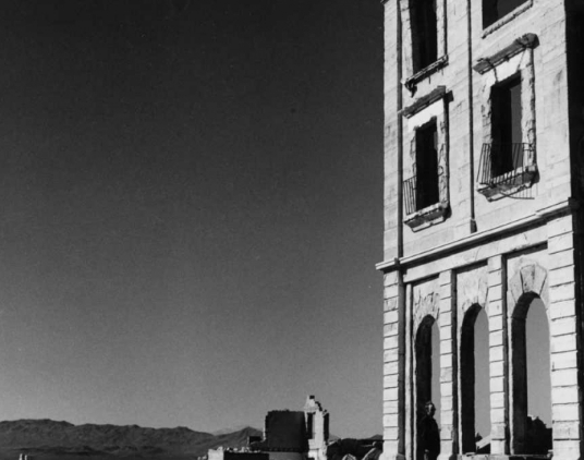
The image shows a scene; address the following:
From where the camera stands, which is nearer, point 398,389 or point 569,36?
point 569,36

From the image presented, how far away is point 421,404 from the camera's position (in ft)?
66.0

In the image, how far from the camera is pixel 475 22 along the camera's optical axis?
19.1m

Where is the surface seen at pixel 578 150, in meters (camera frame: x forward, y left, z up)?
(15.84, -4.70, 1.30)

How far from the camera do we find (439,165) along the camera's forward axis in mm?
19849

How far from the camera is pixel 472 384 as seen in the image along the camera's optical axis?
18.8m

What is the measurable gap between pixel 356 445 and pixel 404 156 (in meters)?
15.0

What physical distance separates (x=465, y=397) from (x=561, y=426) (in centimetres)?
357

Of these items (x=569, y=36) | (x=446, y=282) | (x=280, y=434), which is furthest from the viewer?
(x=280, y=434)

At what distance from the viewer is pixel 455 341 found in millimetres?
18960

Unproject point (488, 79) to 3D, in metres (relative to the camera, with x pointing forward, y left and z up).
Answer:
(18.42, -3.76, 2.88)

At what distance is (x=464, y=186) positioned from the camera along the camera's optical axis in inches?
741

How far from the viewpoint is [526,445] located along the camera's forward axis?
16.6 m

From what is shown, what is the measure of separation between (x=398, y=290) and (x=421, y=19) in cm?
622

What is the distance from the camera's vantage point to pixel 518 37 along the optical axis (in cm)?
1738

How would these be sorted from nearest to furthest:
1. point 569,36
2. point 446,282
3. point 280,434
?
point 569,36, point 446,282, point 280,434

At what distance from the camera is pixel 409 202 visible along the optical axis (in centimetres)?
2080

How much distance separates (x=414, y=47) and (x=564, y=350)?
8885 mm

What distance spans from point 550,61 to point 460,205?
11.8ft

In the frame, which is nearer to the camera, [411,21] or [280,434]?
[411,21]

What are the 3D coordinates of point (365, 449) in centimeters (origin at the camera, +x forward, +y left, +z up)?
(3297, -250, -745)

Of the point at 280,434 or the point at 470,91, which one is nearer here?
the point at 470,91

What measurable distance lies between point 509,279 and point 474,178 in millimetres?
2293
